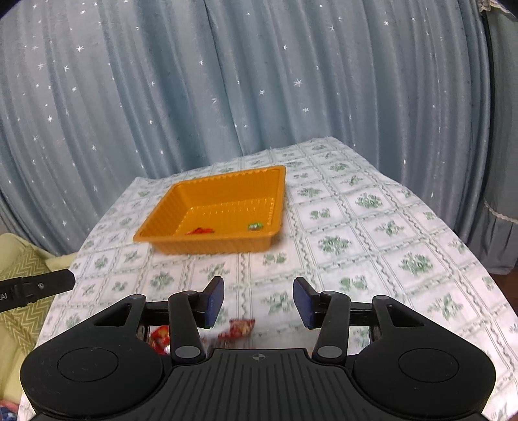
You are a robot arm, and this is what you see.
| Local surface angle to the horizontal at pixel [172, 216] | 75° |
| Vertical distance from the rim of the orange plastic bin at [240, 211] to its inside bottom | 65 mm |
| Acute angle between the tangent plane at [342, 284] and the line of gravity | 90° |
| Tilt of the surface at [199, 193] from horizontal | 79° |
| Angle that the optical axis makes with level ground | 32° |
